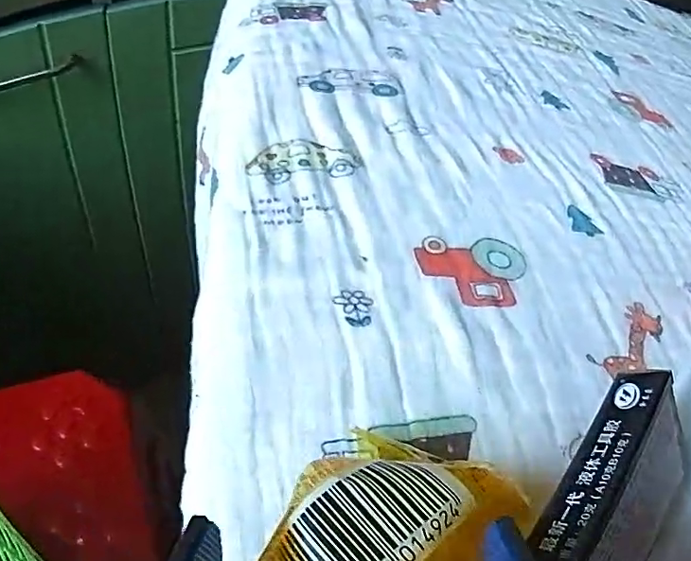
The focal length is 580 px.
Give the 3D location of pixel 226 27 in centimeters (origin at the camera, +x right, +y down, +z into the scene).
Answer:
(-7.4, -16.3, 34.4)

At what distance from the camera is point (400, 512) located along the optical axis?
10.6 cm

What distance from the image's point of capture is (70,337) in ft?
2.58

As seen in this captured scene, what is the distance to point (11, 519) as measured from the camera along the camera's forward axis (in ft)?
1.12

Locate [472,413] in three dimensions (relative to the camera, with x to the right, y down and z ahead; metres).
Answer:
(0.041, 0.042, 0.181)

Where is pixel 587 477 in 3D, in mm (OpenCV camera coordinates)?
(62, 48, 133)

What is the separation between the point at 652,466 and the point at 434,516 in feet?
0.24

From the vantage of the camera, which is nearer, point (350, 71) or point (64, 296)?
point (350, 71)

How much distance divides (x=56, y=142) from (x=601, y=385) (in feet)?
1.85

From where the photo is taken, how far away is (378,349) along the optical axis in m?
0.19

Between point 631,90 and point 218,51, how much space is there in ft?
0.87

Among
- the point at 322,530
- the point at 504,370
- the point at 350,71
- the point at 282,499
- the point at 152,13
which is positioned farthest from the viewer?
the point at 152,13

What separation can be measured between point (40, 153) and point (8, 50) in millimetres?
131

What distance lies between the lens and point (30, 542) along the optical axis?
333 mm

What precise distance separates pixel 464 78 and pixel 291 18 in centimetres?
11.2

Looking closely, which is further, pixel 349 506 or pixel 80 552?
pixel 80 552

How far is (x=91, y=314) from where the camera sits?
2.543 ft

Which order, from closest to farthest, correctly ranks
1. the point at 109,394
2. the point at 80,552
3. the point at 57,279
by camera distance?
the point at 80,552 < the point at 109,394 < the point at 57,279

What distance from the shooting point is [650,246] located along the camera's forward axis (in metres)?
0.25

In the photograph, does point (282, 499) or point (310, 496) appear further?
point (282, 499)

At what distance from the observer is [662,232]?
0.26 meters

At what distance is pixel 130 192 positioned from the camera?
649 millimetres

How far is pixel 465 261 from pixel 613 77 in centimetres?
23.1
